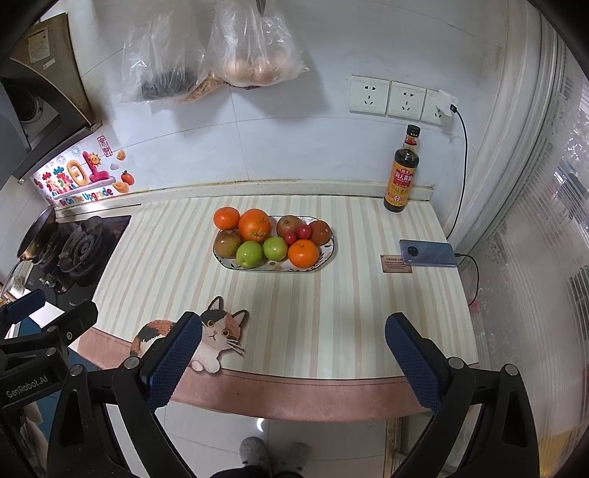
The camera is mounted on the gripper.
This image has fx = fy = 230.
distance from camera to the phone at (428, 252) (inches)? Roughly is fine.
19 inches
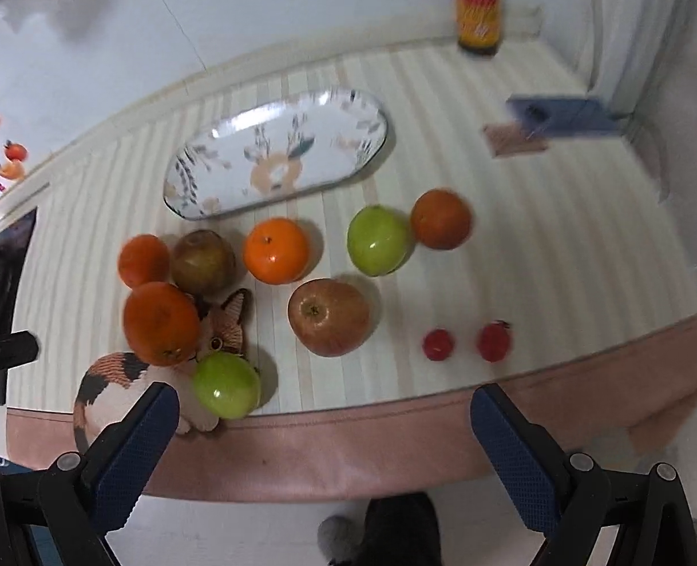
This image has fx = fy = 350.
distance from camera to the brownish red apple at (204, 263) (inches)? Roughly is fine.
12 inches
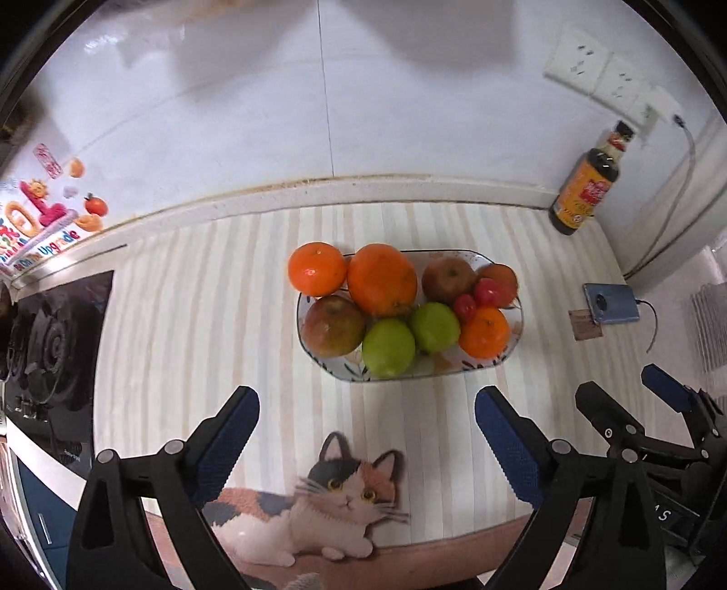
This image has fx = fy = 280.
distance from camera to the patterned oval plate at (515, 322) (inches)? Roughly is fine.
12 inches
